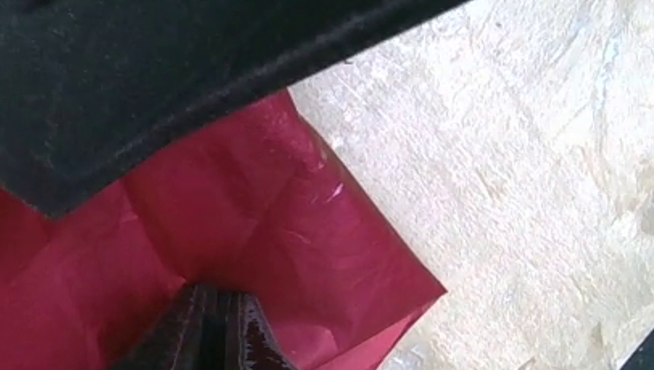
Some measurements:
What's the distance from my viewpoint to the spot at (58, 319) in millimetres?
138 mm.

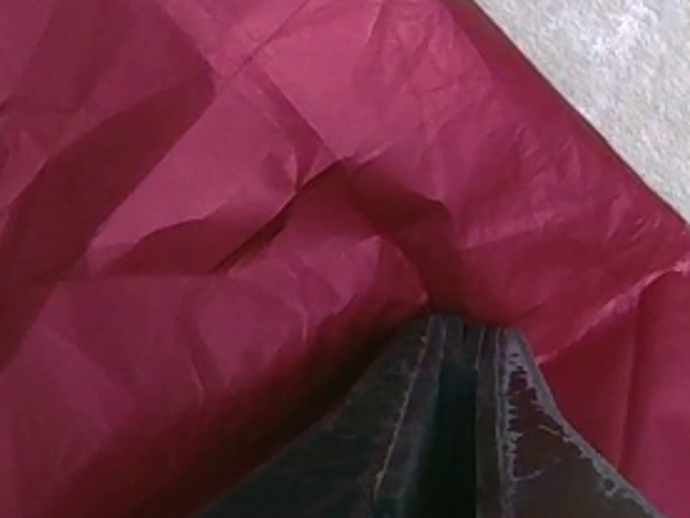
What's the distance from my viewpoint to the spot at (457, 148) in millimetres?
139 mm.

